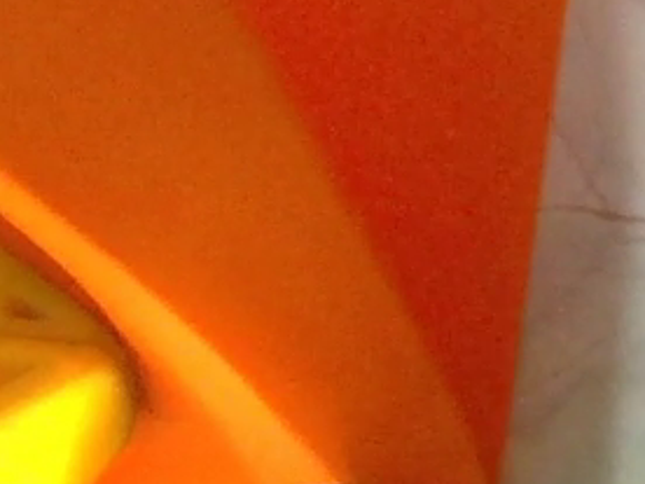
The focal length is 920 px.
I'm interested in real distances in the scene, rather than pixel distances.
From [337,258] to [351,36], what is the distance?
2.1 centimetres

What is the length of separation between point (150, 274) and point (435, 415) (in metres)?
0.04

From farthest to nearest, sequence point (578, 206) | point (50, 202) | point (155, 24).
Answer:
1. point (50, 202)
2. point (155, 24)
3. point (578, 206)

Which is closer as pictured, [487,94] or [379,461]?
[487,94]

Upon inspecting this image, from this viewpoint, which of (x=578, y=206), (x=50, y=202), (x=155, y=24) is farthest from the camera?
(x=50, y=202)

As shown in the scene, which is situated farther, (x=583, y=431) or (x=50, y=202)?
(x=50, y=202)

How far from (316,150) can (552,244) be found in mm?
23

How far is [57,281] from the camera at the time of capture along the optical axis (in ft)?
0.38

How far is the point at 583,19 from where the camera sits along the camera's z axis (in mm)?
63

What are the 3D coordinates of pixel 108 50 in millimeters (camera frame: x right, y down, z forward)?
(-22, -20, 94)

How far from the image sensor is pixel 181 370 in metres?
0.11

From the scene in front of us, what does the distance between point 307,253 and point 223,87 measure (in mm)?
17

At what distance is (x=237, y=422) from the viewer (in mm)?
104

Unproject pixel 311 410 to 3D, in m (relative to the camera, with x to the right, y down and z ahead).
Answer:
(-0.001, 0.017, 0.093)

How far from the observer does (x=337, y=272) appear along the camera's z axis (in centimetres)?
8.5

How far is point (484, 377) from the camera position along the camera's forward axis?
7.9 cm

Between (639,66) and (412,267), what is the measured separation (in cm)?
2.7

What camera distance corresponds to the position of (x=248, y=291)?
93 millimetres

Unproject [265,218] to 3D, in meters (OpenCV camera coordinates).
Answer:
(-0.005, -0.002, 0.088)

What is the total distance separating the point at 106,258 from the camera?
106 millimetres

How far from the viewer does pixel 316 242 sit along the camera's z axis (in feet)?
0.28
